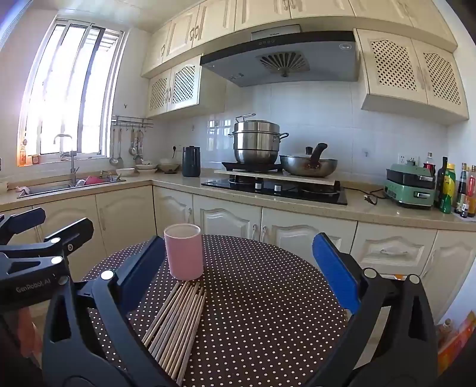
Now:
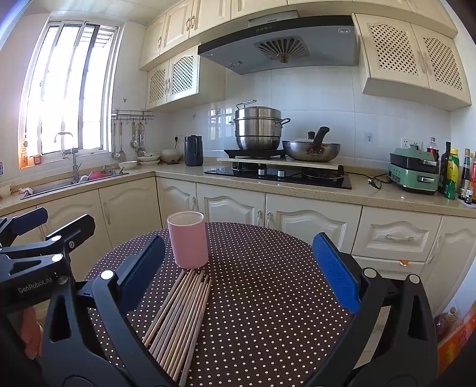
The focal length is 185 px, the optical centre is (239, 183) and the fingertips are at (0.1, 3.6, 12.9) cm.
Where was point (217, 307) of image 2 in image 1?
[211, 318]
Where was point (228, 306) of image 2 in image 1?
[222, 317]
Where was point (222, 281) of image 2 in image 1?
[217, 294]
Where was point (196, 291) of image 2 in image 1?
[191, 302]
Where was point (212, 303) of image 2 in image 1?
[207, 314]
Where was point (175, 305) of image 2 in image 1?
[171, 315]
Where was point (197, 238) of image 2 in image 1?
[193, 250]
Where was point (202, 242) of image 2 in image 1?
[197, 255]
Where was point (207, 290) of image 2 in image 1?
[202, 301]
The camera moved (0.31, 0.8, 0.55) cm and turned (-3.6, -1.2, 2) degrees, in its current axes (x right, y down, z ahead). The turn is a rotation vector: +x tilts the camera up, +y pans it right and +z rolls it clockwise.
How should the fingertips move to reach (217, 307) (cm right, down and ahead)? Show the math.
In image 1: (211, 318)
Lens distortion: too large to triangulate
Estimated depth ≈ 26.1 cm
Right of the camera ≈ -3.8 cm
Down from the camera ≈ 21.2 cm
From the fingertips = (right, down, depth) - fingertips = (-3.8, 21.2, 26.1) - (0.1, 3.6, 12.9) = (-3.9, 17.6, 13.2) cm
Between the fingers? no
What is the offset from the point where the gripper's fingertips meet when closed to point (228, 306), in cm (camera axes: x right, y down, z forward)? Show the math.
In image 1: (222, 317)
Lens distortion: too large to triangulate
Estimated depth ≈ 26.4 cm
Right of the camera ≈ -1.9 cm
Down from the camera ≈ 21.0 cm
From the fingertips = (right, down, depth) - fingertips = (-1.9, 21.0, 26.4) - (0.1, 3.6, 12.9) = (-2.0, 17.4, 13.5) cm
Between the fingers? no
